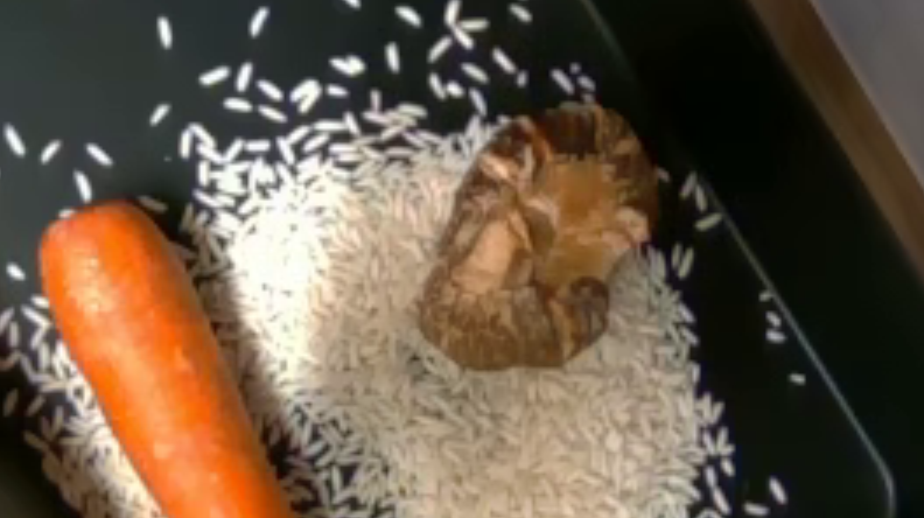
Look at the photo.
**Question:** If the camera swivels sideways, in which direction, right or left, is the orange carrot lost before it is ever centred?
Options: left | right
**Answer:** right

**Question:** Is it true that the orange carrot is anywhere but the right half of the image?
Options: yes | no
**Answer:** yes

